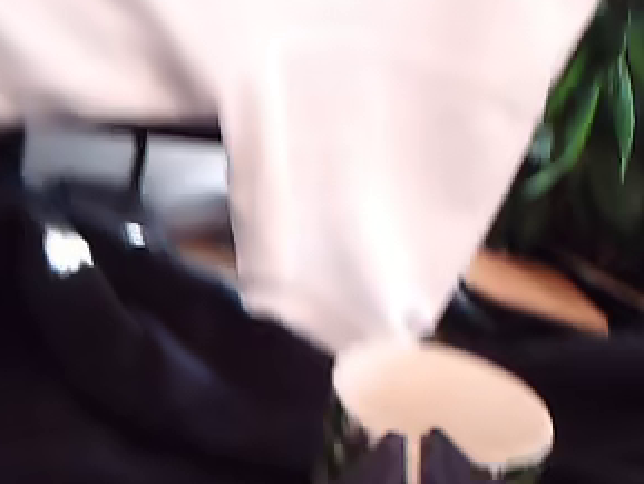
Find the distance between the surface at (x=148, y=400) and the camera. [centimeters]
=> 44.0
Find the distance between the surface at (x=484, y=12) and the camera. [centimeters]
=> 50.0
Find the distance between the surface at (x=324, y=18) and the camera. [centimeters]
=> 46.9
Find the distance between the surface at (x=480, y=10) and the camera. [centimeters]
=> 49.9
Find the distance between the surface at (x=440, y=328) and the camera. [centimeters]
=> 59.6
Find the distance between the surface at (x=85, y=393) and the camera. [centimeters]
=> 44.4
